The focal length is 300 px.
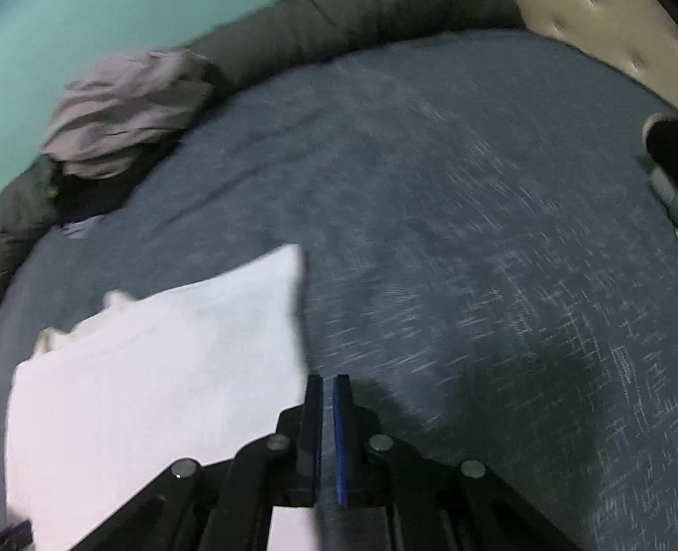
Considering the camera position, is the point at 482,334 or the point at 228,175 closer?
the point at 482,334

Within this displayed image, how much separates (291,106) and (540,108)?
1.127 ft

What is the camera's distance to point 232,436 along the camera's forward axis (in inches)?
5.42

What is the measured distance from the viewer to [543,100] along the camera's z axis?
26.1 cm

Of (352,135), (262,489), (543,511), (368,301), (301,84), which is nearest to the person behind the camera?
(262,489)

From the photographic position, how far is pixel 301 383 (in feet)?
0.49

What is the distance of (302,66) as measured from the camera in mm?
488

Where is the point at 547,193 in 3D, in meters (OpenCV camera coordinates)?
(0.158, -0.067, 0.183)

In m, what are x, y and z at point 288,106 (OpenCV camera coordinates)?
(-0.074, -0.263, 0.406)

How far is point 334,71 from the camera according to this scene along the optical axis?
460 millimetres

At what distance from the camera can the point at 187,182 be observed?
1.155 ft

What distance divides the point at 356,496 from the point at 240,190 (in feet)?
0.96

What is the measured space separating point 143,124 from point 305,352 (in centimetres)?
53.0

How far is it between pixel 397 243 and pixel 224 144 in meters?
0.33

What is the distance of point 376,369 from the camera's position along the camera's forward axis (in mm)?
148

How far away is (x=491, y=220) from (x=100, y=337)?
1.122ft

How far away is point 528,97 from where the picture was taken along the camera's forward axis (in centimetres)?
27.1

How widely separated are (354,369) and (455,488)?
0.314 ft

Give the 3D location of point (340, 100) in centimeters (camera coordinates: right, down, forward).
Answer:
(0.5, -24.5, 36.8)

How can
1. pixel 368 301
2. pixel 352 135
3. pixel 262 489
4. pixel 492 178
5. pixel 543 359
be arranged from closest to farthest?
pixel 262 489, pixel 543 359, pixel 368 301, pixel 492 178, pixel 352 135

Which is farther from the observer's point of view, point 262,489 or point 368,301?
point 368,301

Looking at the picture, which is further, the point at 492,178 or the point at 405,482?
the point at 492,178

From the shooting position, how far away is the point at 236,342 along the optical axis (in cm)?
16.8
